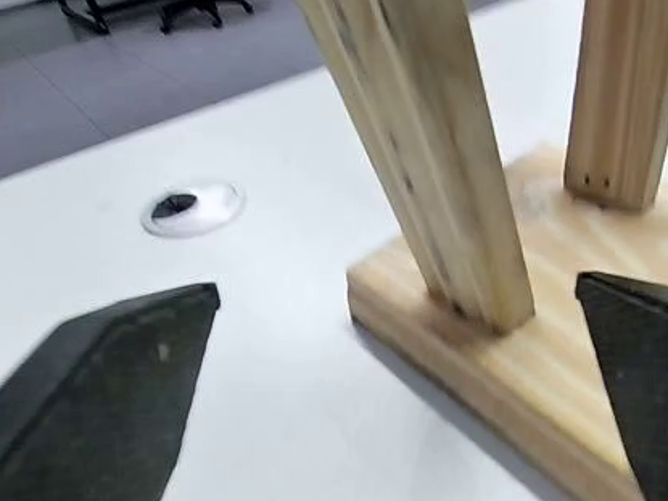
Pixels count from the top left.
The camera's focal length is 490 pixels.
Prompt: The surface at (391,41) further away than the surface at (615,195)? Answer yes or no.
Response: No.

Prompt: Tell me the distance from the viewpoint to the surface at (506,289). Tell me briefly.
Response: Roughly 6.0in from the viewpoint.

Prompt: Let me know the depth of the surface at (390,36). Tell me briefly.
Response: 4.1in.

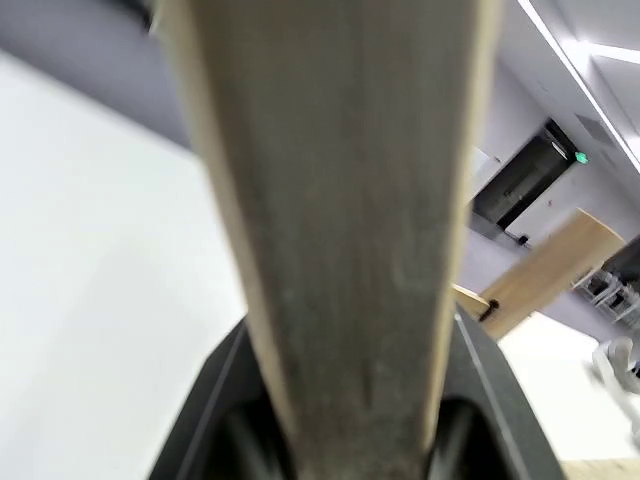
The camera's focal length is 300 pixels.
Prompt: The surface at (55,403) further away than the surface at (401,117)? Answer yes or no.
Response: Yes.

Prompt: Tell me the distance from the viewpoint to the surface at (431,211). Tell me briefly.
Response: Roughly 1.6in from the viewpoint.

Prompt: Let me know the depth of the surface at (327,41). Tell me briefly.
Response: 1.3in.

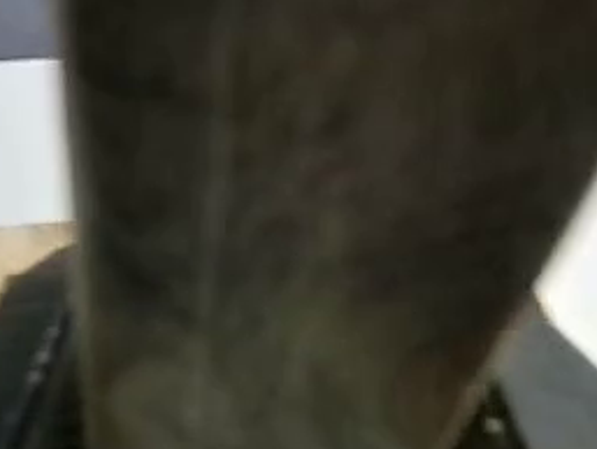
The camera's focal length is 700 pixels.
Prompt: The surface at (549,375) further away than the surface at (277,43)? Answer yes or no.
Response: Yes.

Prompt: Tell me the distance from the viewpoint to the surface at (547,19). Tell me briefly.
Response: Roughly 1.5in from the viewpoint.

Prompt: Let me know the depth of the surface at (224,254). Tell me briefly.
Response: 2.0in.

